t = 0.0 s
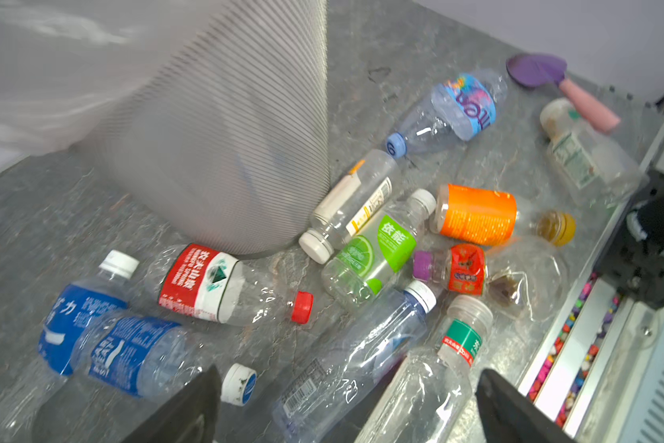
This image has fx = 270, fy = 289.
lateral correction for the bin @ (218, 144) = left
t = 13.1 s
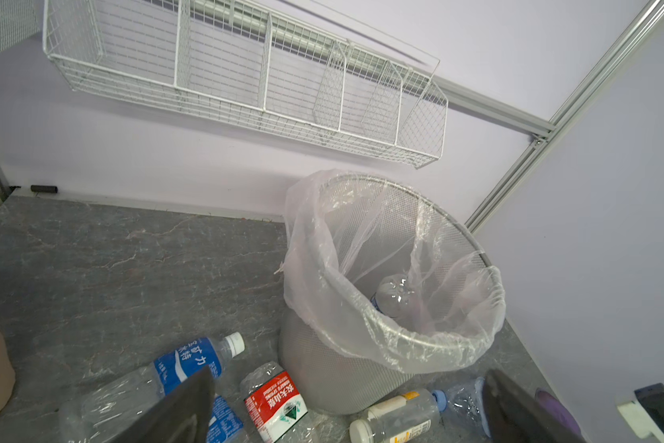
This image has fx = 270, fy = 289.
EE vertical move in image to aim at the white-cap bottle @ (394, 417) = down
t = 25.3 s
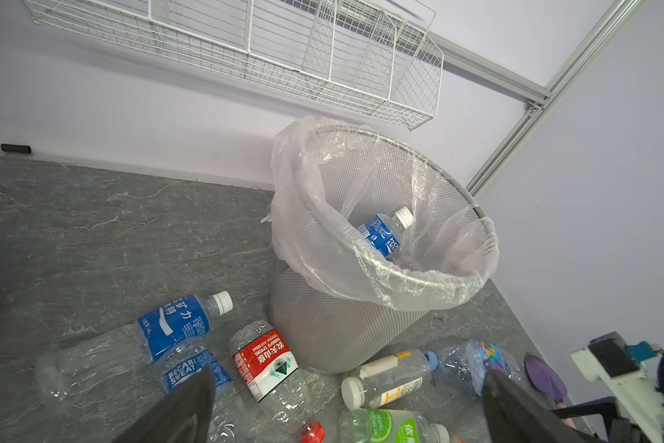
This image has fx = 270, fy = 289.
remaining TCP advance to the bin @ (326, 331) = 20 cm
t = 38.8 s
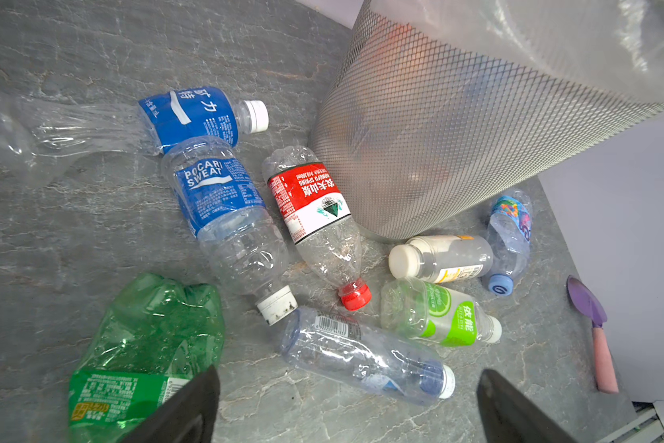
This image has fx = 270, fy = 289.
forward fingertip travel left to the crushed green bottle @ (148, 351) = 8 cm
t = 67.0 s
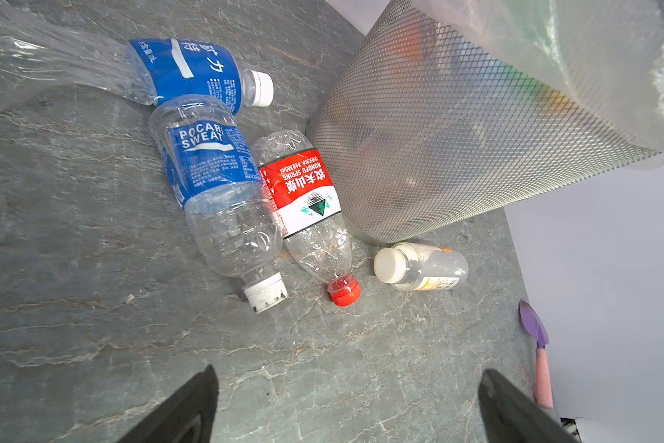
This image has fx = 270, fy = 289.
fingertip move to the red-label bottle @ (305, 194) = left 3 cm / up 1 cm / forward 18 cm
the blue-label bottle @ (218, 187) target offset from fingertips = left 9 cm / up 3 cm / forward 13 cm
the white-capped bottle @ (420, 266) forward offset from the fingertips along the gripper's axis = 21 cm
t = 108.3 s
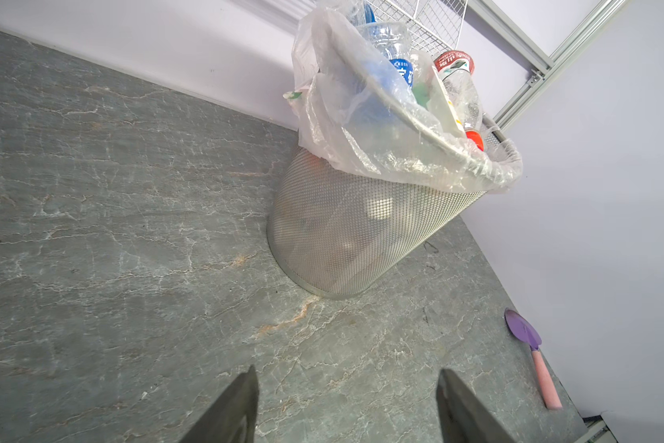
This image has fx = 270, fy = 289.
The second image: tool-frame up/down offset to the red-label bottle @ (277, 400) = down 27 cm
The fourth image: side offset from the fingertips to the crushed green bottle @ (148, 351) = left 13 cm
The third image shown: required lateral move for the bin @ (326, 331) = left
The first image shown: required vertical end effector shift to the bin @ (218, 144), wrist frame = up 6 cm
